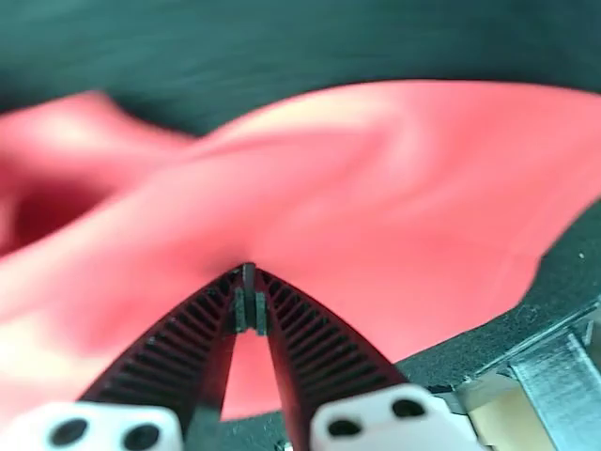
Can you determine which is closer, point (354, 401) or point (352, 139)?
point (354, 401)

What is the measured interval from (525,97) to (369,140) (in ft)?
0.130

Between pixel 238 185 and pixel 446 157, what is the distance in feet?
0.190

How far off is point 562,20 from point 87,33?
4.11 inches

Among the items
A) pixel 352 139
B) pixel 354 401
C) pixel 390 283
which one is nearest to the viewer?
pixel 354 401

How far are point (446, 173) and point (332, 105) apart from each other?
1.63 inches

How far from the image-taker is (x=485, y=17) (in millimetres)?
94

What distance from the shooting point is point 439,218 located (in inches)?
5.31

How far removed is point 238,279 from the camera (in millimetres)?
130

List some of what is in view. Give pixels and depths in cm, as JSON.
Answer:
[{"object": "red shirt", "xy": [394, 197], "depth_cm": 12.7}]

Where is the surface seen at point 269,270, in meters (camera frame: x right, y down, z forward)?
(-0.007, 0.017, 0.144)

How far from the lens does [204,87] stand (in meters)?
0.100

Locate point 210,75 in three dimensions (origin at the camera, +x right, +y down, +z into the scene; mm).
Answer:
(-18, -33, 98)

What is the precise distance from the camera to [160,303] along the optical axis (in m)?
0.147

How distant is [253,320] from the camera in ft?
0.411

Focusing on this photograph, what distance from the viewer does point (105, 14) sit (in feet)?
0.291

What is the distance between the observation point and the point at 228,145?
10.9 centimetres

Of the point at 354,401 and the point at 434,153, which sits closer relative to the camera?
the point at 354,401
